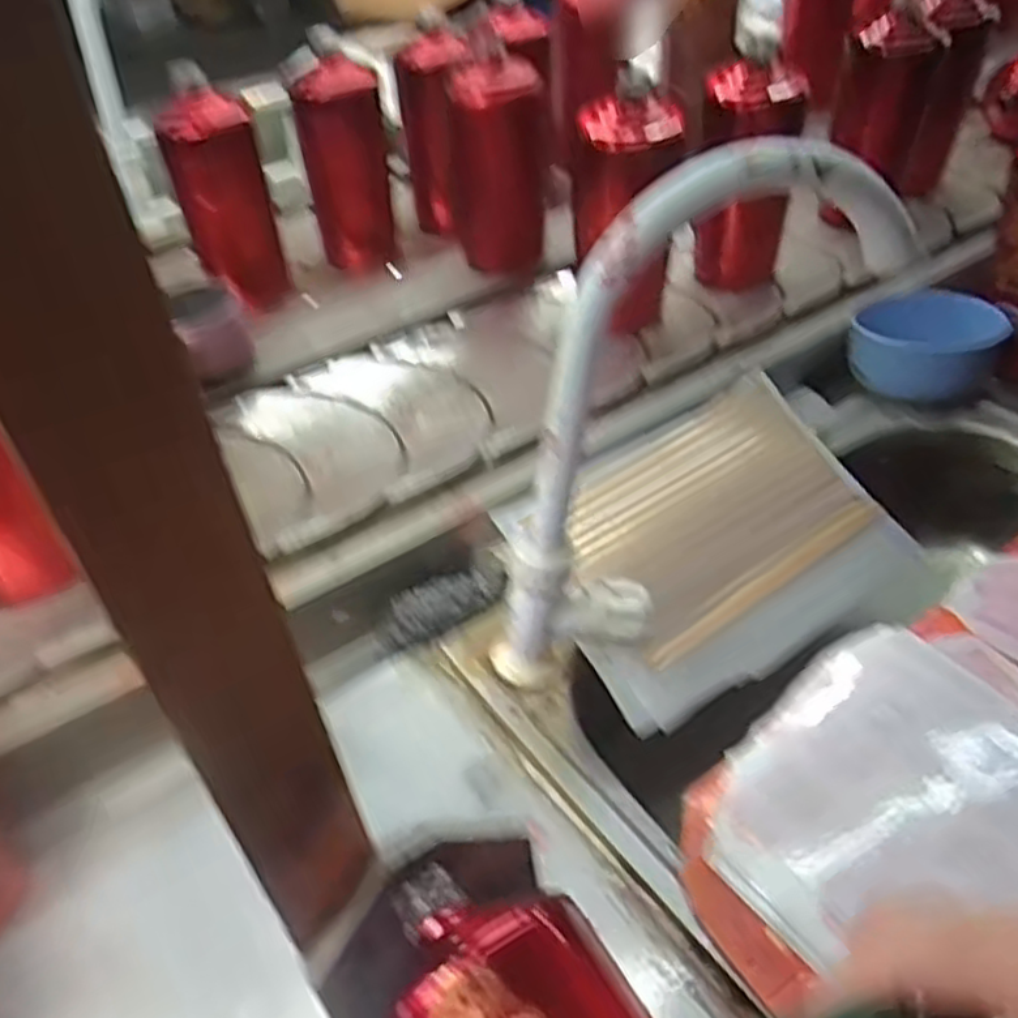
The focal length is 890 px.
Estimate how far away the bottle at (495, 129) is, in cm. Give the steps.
Edge pixels: (485, 16), (485, 273)
Physical size ≈ 21.6 cm
Size in pixels = 273 - 16 = 257 px
Distance = focal length · physical size / size in pixels = 890 · 21.6 / 257 = 74.8 cm
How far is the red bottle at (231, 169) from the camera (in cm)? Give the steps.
Edge pixels: (181, 60), (265, 310)
Physical size ≈ 22.4 cm
Size in pixels = √((265 - 181)² + (310 - 60)²) = 264 px
Distance = focal length · physical size / size in pixels = 890 · 22.4 / 264 = 75.5 cm
